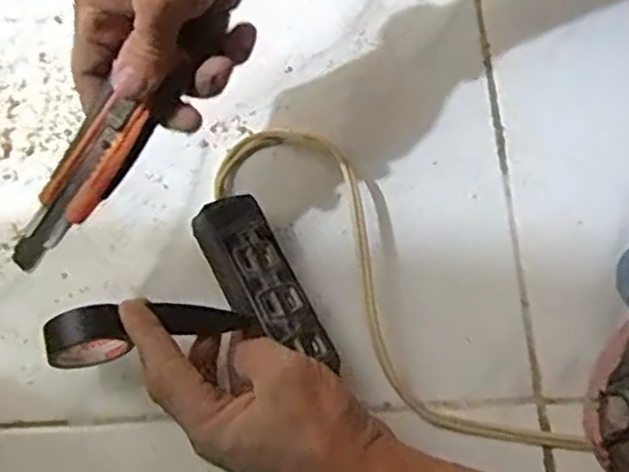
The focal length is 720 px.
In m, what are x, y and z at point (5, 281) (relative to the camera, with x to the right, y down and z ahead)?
(-0.200, 0.029, 0.469)

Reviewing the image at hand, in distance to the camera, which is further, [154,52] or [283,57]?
[283,57]

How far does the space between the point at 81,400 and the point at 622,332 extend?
1.106 feet

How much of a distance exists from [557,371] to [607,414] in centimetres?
4.7

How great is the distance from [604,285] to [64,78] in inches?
15.76

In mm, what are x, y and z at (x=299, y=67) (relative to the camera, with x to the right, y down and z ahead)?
(-11, -123, 524)

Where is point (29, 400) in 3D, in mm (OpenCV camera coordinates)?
(-174, 101, 443)

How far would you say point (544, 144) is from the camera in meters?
0.496

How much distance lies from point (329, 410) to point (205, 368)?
3.94 inches

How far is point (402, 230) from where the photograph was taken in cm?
47.8

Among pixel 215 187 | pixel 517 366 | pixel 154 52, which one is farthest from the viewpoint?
pixel 215 187

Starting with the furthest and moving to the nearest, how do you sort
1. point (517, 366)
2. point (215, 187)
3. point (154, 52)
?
point (215, 187)
point (517, 366)
point (154, 52)

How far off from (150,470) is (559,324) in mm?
265

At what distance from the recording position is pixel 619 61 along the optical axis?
51.7cm

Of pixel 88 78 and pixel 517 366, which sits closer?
pixel 88 78

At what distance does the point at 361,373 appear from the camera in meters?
0.443

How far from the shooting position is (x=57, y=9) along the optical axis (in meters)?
0.544

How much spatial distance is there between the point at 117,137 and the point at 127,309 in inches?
3.66

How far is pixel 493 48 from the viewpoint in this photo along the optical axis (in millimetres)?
525

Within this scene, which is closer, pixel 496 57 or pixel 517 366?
pixel 517 366

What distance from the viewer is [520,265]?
0.463 meters

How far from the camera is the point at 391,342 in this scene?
45.0 cm

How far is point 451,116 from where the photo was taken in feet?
1.654
